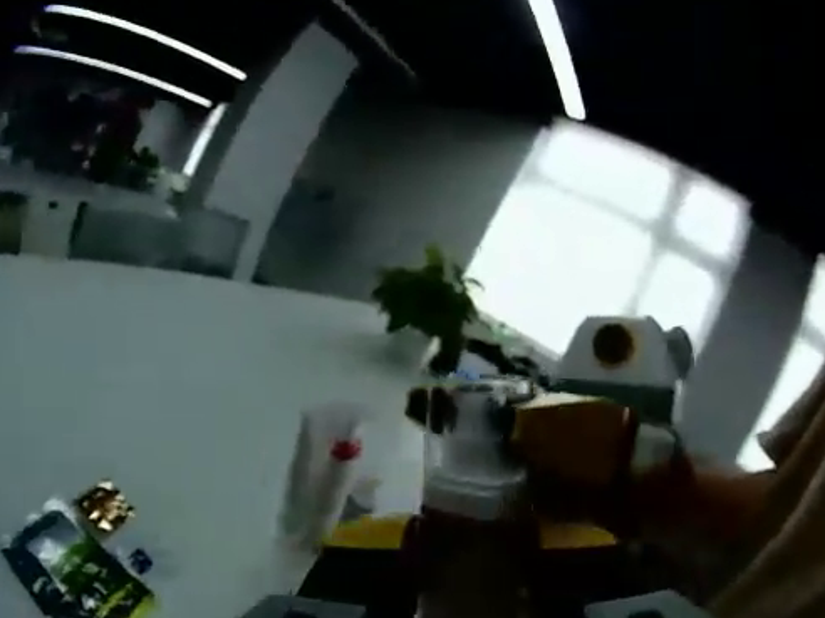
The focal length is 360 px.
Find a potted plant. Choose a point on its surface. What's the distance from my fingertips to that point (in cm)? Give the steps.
Where the fingertips would meet: pixel (452, 501), depth ≈ 12.4 cm
Potted plant: pixel (428, 298), depth ≈ 107.2 cm
Ahead = object depth − fingertip depth = 107.2 − 12.4 = 94.8 cm
Right of the fingertips ≈ -9.3 cm
Down from the fingertips ≈ -24.9 cm
Distance = √(ahead² + right² + down²) = √(94.8² + (-9.3)² + (-24.9)²) = 98.5 cm
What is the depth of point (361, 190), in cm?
276.9
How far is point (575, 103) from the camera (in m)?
1.824
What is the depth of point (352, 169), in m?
2.794
